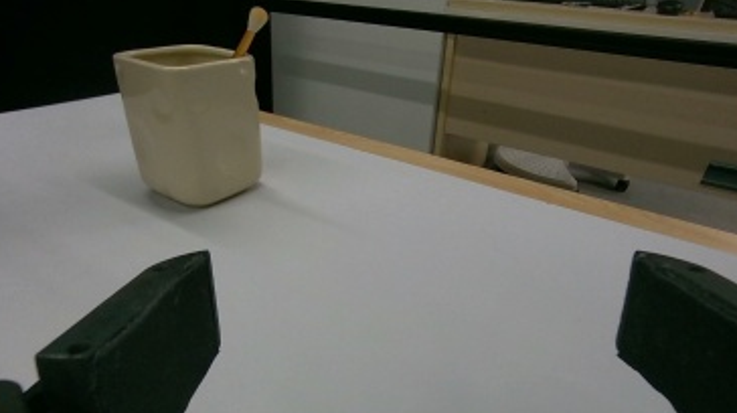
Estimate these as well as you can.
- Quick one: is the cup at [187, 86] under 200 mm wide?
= Yes.
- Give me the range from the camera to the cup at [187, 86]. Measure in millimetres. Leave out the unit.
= 295
